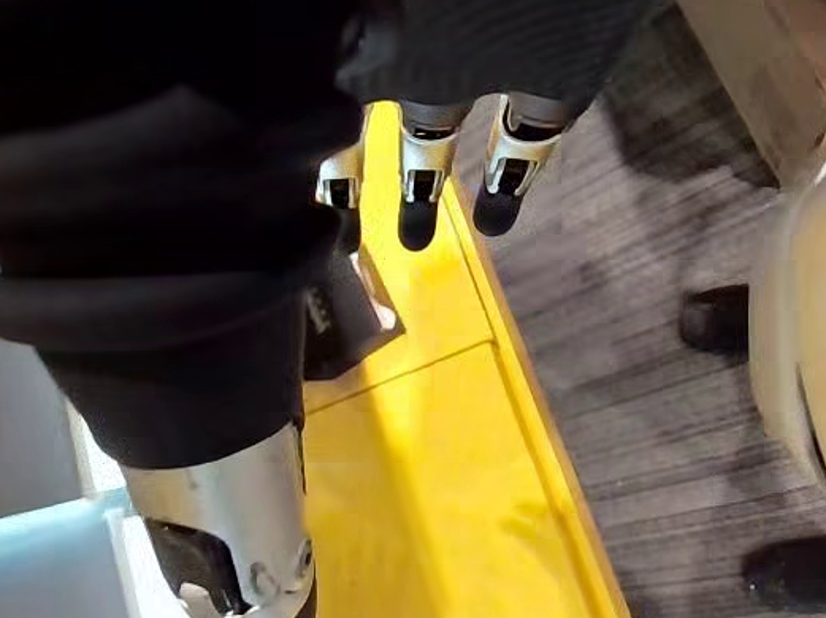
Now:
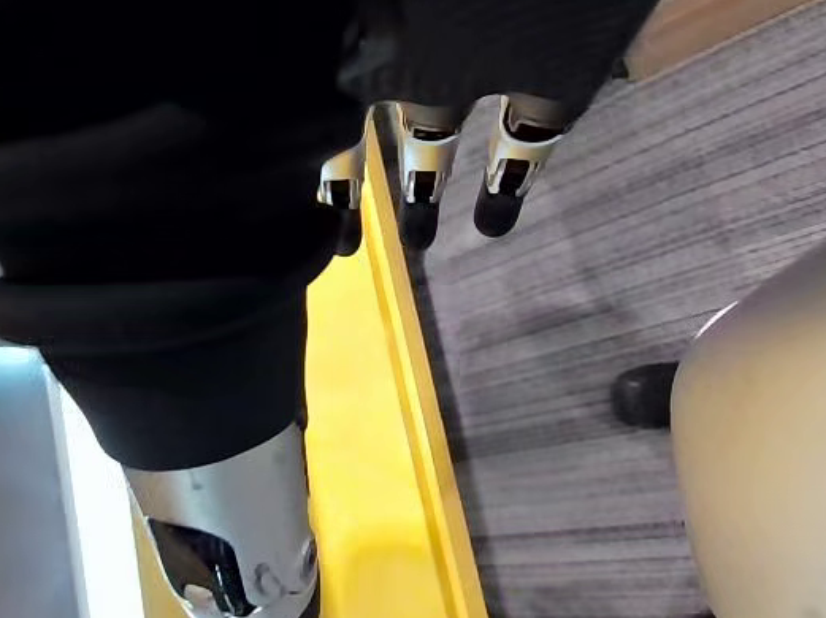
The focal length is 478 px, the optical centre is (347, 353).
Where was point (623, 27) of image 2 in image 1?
on the gripper
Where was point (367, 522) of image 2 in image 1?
out of view
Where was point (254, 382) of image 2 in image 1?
on the gripper
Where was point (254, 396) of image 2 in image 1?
on the gripper
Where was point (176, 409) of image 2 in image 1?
on the gripper
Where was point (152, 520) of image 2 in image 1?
on the gripper
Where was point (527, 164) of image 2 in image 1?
on the gripper
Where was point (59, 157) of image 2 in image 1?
on the gripper
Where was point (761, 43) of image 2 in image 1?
out of view
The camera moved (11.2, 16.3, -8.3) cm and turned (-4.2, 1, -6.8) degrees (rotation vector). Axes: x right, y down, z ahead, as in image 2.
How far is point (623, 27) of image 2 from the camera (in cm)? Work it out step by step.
Same point in image 1: it moves with the camera, so can't triangulate
Depth by eye ~ 5.8 cm
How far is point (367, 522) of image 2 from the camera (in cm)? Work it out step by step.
Same point in image 1: out of view, so can't triangulate
Depth by eye ~ 50.0 cm
